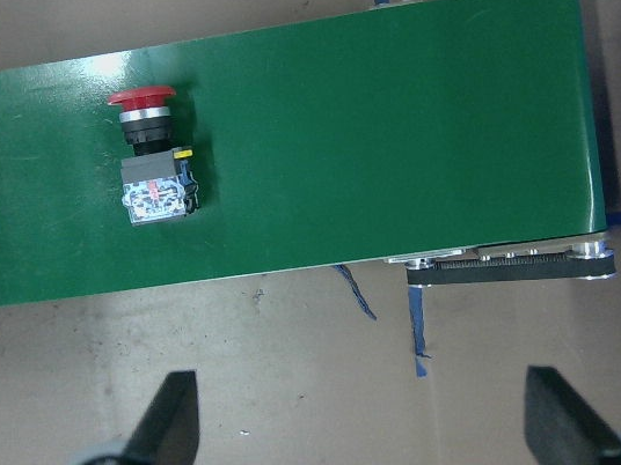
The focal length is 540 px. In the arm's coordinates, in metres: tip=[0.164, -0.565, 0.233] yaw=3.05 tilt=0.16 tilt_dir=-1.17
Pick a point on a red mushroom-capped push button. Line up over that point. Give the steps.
Red mushroom-capped push button: at (145, 97)
Spot straight below the gripper: (360, 272)
Gap right in the picture ≈ -0.126 m
Gap up in the picture ≈ 0.118 m
Picture right, in the arm's axes = (cos(yaw), sin(yaw)) = (cos(3.05), sin(3.05)) = (-0.996, 0.091)
Picture up, in the arm's axes = (-sin(yaw), cos(yaw)) = (-0.091, -0.996)
Move = gap right * picture right + gap up * picture up = -0.126 * (-0.996, 0.091) + 0.118 * (-0.091, -0.996) = (0.115, -0.129) m
Goal = tip + move = (0.164, -0.565) + (0.115, -0.129) = (0.279, -0.694) m
Distance to move = sqrt(0.115^2 + (-0.129)^2) = 0.173 m
Already lined up (within 0.02 m)? 0.173 >= 0.02, so no
